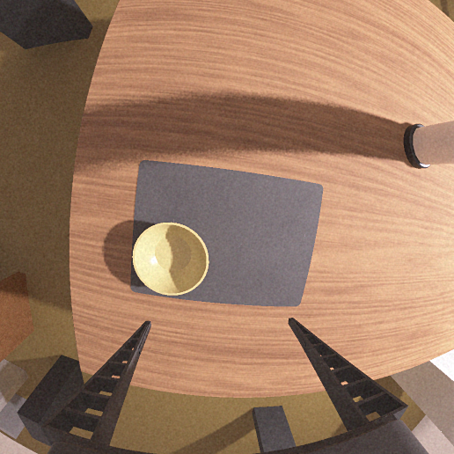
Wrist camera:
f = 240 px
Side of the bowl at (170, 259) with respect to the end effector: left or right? Left.
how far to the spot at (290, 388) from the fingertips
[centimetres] 40.4 centimetres.
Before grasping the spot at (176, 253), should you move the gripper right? No.
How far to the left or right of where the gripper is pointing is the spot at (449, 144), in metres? Right: 0.372 metres.
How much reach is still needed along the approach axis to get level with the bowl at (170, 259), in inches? 7.2 inches.
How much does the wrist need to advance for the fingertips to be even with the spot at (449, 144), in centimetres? 7.4 centimetres.
